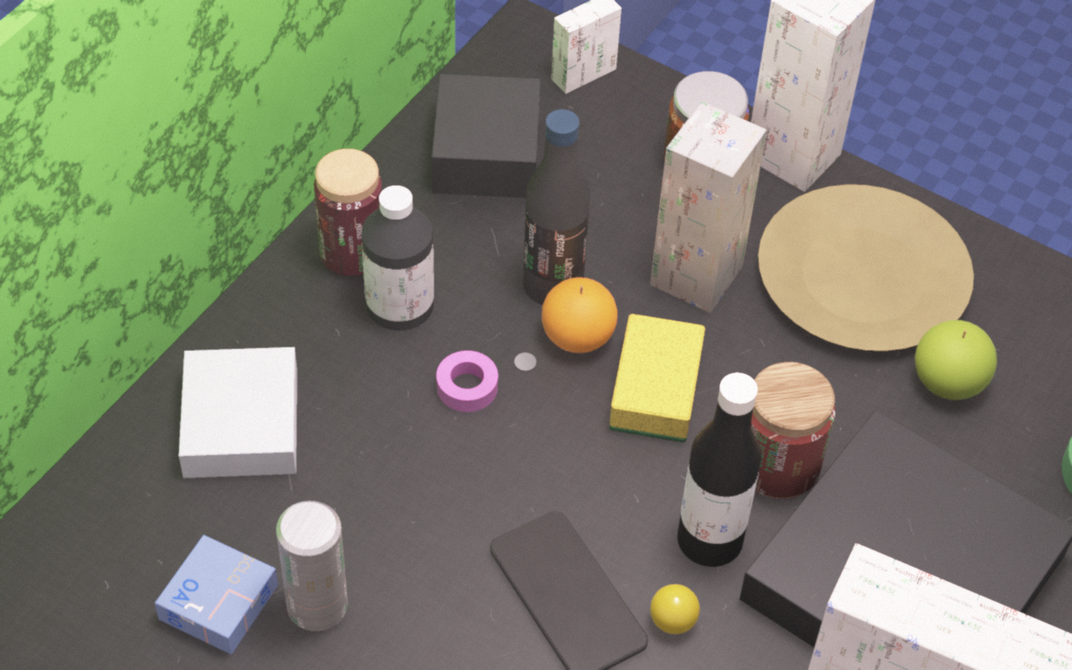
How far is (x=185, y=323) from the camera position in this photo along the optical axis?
2.097 meters

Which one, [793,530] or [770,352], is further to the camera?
[770,352]

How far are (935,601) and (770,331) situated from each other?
55.8cm

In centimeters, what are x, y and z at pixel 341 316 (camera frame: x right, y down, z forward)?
(-19.0, -1.8, 192.7)

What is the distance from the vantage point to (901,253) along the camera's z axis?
199.2cm

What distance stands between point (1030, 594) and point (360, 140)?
946mm

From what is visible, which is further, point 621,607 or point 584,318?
point 584,318

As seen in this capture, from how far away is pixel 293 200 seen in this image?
2.181m

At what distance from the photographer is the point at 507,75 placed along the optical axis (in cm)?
213.3

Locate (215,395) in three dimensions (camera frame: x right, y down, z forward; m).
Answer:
(-0.295, 0.056, 1.818)

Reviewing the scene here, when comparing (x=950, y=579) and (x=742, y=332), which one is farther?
(x=742, y=332)

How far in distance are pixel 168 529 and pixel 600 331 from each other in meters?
0.439

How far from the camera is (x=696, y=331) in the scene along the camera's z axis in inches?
73.97

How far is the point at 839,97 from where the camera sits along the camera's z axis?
1.972 meters

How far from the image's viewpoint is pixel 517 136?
2.003m

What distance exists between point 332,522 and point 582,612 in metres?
0.247

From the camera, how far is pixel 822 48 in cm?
189.0
